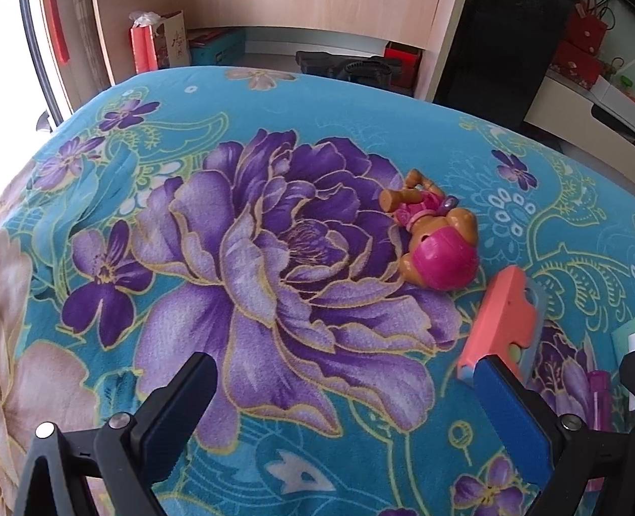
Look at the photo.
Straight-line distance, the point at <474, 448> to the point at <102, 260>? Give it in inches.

Estimated: 8.8 in.

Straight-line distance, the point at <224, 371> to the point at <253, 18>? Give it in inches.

Estimated: 57.1 in.

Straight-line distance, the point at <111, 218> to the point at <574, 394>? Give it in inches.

Estimated: 12.3 in.

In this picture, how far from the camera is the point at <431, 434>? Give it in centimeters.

11.8 cm or so.

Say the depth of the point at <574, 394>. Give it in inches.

Estimated at 5.0 in.

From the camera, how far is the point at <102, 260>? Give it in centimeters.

About 15.2 cm from the camera.

